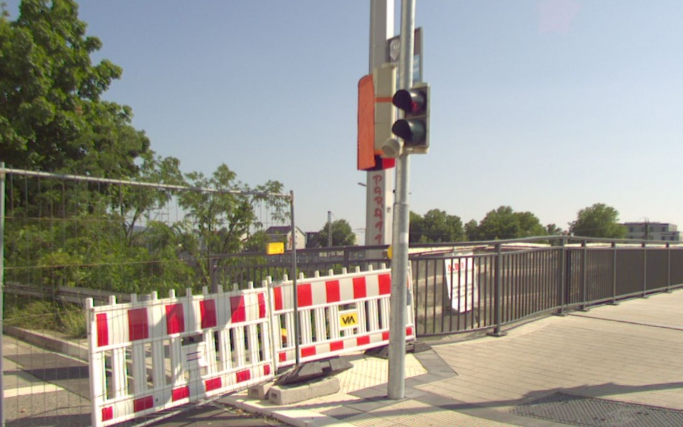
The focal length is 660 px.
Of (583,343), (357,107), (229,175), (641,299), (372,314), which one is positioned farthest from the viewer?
(229,175)

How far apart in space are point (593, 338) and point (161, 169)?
589 inches

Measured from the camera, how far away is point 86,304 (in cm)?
457

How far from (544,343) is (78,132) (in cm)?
1657

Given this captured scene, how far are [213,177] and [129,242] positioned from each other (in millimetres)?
3711

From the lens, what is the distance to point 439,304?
1028cm

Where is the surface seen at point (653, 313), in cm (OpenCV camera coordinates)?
(566, 178, 1222)

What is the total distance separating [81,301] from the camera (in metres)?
4.43

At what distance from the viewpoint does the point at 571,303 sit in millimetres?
11398

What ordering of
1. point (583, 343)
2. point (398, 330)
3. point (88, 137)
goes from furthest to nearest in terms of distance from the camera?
point (88, 137), point (583, 343), point (398, 330)

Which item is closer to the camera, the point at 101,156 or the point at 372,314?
the point at 372,314

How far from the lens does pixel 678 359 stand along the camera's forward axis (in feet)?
25.9

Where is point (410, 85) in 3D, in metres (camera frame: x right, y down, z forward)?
(0.64, -1.16, 6.23)

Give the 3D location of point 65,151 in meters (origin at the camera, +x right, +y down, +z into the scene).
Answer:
(-10.12, -2.20, 23.55)

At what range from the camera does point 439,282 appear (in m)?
10.3

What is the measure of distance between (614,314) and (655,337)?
2.55 m

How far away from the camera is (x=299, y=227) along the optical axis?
22.7ft

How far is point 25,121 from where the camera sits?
2037 centimetres

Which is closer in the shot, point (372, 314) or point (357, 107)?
point (357, 107)

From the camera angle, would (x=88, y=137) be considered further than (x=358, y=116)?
Yes

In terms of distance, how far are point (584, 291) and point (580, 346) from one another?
11.9ft

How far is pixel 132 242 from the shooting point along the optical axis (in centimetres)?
1938

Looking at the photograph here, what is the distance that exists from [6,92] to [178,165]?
6.09 metres
